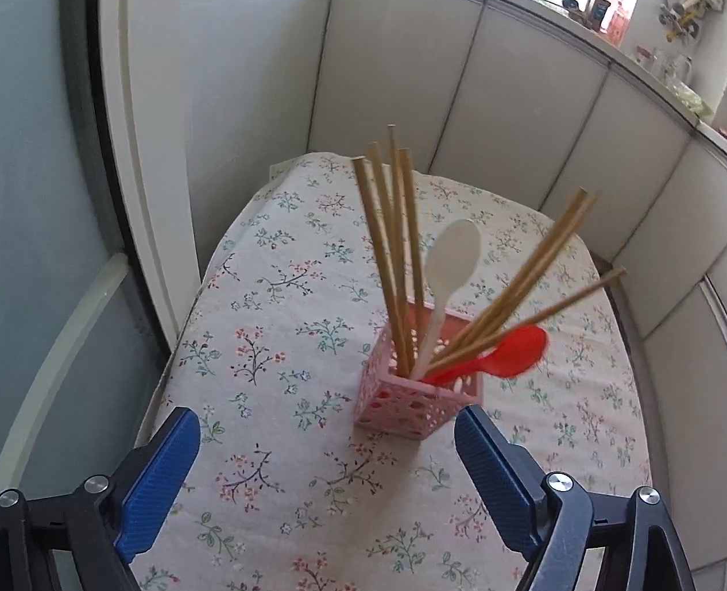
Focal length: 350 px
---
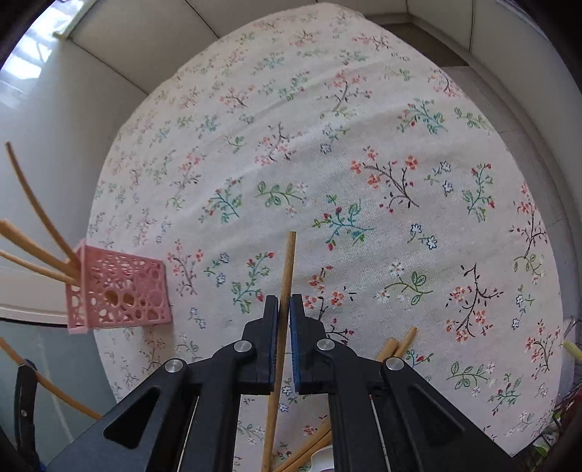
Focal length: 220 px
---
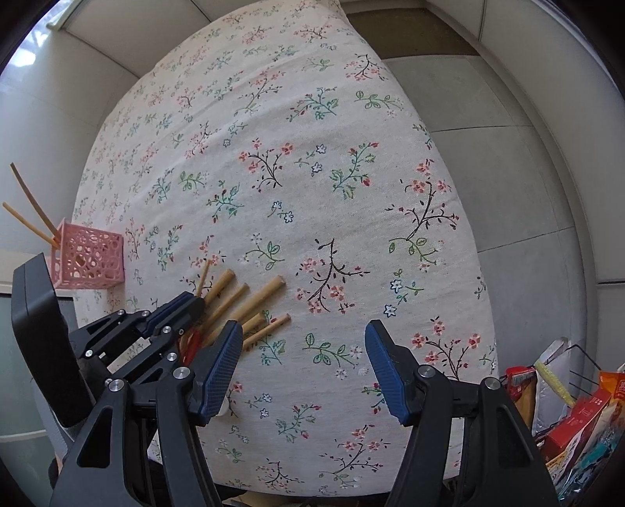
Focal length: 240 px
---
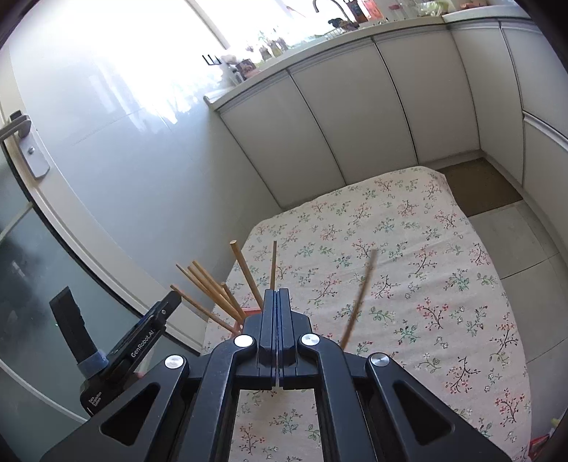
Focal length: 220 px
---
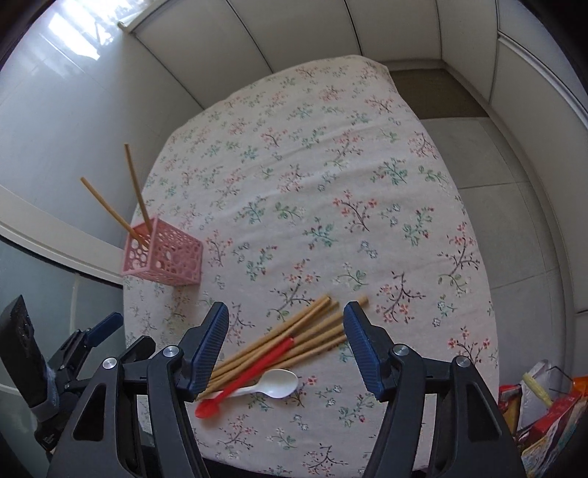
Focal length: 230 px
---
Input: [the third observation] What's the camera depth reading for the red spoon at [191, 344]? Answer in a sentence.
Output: Seen from the camera, the red spoon at [191, 344] lies at a depth of 20.1 cm.
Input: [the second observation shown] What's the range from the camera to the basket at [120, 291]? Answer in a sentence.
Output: The depth at the basket at [120, 291] is 15.7 cm.
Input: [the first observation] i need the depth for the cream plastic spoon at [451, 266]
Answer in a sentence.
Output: By my estimate, the cream plastic spoon at [451, 266] is 22.4 cm from the camera.
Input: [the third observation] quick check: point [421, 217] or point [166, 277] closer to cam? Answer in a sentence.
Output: When point [421, 217] and point [166, 277] are compared by distance to the camera, the closer is point [421, 217].
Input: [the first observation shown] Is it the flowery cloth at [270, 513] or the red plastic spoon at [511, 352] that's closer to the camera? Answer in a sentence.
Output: Weighing the flowery cloth at [270, 513] against the red plastic spoon at [511, 352] for camera distance, the nearer is the red plastic spoon.
